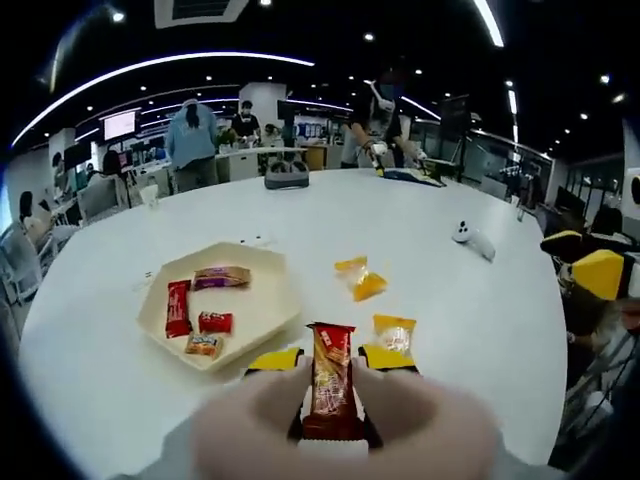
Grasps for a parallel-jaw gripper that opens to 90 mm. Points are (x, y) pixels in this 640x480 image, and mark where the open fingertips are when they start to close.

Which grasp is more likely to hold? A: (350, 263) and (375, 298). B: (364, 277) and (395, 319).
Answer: A

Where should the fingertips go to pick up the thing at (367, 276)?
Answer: [[332, 267], [384, 293]]

